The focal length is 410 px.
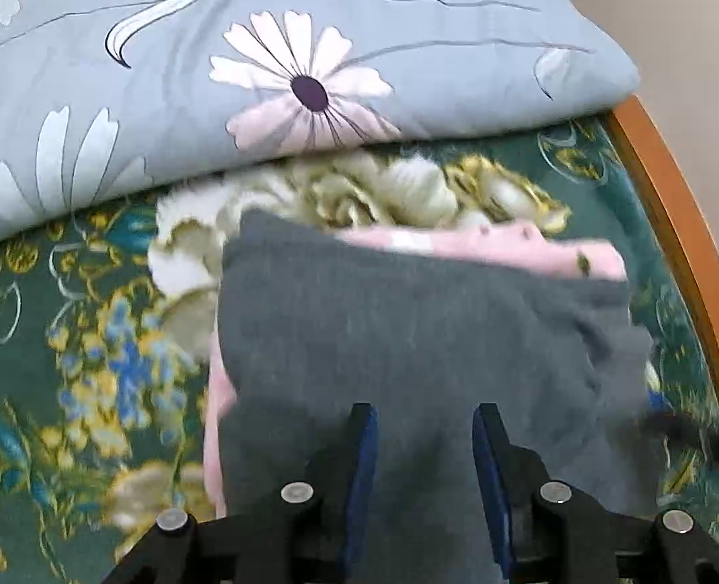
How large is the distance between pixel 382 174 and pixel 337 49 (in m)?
0.11

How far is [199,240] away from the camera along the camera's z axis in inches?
11.23

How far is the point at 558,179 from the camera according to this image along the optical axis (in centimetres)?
35.8

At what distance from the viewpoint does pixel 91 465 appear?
0.723ft

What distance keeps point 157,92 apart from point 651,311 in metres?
0.49

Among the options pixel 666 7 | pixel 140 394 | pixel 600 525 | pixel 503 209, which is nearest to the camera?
pixel 600 525

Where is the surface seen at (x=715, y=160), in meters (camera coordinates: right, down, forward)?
(1.189, -0.478, 0.968)

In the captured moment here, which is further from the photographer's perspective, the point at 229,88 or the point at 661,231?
the point at 661,231

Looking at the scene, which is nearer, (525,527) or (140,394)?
(525,527)

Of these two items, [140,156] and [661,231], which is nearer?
[140,156]

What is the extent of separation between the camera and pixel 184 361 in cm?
25.9

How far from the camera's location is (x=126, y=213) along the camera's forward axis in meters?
0.27

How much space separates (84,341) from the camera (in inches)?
9.54

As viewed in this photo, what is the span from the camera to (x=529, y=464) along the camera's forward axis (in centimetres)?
8.6

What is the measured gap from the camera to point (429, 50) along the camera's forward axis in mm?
294

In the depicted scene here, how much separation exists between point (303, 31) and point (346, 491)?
12.46 inches

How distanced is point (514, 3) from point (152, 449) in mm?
509

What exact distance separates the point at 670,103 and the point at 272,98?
1.50 m

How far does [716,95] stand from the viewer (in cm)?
86.2

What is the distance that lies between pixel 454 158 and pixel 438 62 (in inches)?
3.31

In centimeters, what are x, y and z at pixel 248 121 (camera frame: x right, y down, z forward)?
(-8.0, -11.8, 26.5)

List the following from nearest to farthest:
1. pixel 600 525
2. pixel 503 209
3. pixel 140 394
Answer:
pixel 600 525 < pixel 140 394 < pixel 503 209

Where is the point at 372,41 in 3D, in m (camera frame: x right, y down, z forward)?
(0.003, -0.199, 0.286)
